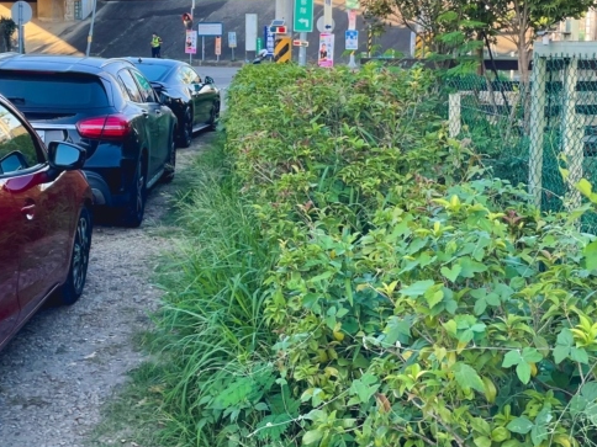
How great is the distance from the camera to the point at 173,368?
13.7 feet

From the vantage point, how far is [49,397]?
13.9 feet

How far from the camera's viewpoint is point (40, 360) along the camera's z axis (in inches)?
185

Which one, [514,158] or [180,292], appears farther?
[514,158]

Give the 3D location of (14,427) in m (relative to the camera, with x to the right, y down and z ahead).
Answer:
(-1.31, 0.94, 3.92)

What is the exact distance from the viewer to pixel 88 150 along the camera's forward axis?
7.10 m

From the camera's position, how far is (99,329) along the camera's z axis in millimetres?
5225

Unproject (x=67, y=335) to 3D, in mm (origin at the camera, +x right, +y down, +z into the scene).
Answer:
(-1403, 671, 5099)

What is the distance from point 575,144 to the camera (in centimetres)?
478

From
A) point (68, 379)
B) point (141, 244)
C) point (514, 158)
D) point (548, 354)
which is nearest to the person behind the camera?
point (548, 354)

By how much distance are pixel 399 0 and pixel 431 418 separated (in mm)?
7596

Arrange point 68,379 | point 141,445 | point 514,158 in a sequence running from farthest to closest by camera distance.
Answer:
point 514,158 → point 68,379 → point 141,445

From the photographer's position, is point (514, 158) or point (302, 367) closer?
point (302, 367)

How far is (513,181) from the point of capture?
19.5 feet

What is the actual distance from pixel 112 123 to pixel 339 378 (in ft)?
17.2

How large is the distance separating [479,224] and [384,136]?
3355mm

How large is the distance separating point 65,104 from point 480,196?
18.3 ft

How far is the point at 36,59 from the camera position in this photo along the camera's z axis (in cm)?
756

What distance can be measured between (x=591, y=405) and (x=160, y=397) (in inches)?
101

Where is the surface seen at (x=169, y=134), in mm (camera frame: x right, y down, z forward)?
(-1532, -1060, 9768)

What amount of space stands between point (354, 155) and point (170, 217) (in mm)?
3778

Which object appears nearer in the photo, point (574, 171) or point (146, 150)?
point (574, 171)

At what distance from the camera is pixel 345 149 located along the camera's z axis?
5.00 meters
